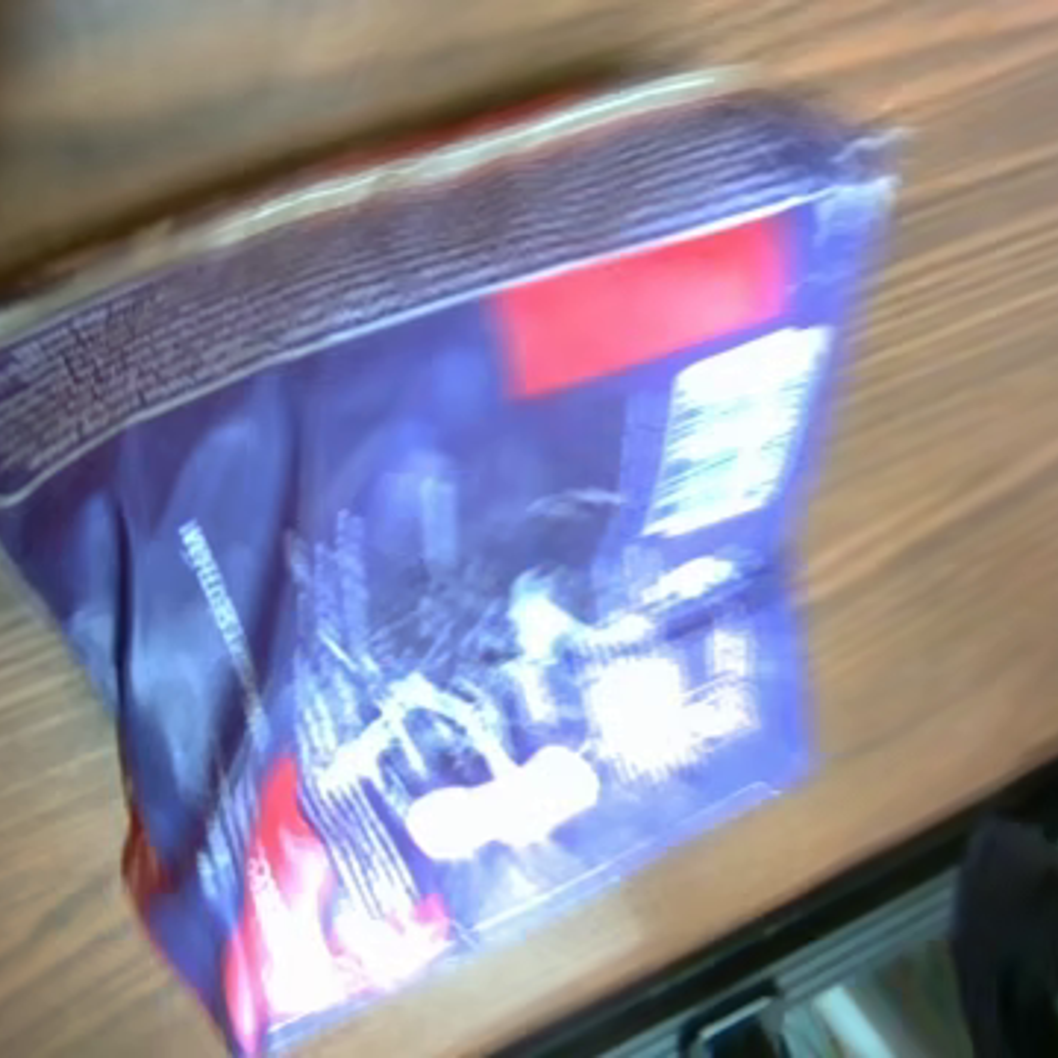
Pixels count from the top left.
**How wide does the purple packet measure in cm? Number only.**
10.9

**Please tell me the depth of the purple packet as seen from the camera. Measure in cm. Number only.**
11.9

